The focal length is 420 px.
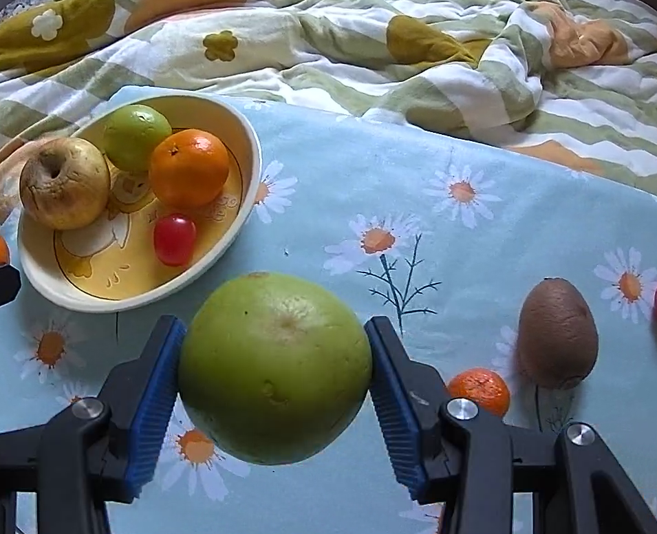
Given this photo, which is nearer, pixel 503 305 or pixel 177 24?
pixel 503 305

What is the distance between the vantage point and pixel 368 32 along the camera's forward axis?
0.632 metres

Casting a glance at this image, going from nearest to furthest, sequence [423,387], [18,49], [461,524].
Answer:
[461,524] → [423,387] → [18,49]

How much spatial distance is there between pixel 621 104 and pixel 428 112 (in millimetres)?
433

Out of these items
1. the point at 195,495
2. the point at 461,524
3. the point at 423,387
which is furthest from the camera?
the point at 195,495

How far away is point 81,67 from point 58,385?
0.696 meters

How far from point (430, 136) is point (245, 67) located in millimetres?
475

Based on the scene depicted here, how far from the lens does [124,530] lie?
0.194 meters

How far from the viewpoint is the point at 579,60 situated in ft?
2.055

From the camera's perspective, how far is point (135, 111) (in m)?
0.281

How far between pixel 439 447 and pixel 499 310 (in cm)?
19.6

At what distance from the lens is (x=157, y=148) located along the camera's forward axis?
26.9 cm

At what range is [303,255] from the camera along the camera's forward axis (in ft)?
0.913

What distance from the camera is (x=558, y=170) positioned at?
11.79 inches

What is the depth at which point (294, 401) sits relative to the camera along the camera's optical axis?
0.090 meters

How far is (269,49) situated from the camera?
656 millimetres

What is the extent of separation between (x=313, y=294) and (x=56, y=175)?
0.838 feet

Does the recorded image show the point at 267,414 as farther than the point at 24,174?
No

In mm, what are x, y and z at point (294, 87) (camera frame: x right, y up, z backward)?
(-49, 277, -614)

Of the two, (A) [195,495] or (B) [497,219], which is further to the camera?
(B) [497,219]

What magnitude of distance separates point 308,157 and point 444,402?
0.264 m

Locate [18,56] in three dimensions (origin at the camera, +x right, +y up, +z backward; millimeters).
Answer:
(-666, 447, -649)

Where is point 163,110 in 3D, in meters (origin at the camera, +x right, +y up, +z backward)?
(-0.139, 0.133, -0.323)
